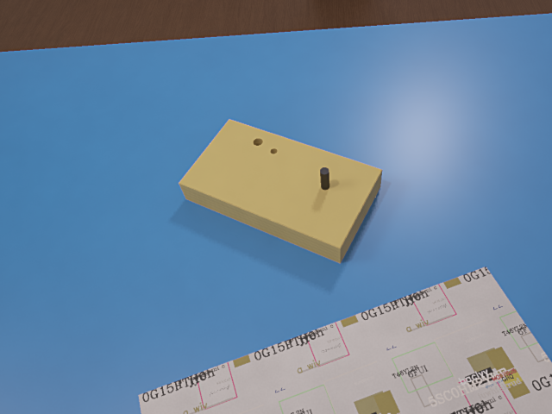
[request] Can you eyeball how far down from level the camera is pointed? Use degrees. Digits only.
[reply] 55
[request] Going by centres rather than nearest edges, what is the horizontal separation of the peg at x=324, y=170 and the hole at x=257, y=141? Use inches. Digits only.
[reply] 2.4
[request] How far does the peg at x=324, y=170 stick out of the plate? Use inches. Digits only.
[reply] 0.6
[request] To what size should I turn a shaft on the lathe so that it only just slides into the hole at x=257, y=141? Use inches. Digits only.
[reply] 0.3
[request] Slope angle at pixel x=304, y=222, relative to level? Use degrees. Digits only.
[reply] 0
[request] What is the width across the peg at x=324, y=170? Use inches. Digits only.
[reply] 0.2
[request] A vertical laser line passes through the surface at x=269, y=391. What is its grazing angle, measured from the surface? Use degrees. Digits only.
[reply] 90
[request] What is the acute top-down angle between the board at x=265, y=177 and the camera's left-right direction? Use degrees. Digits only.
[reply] 29
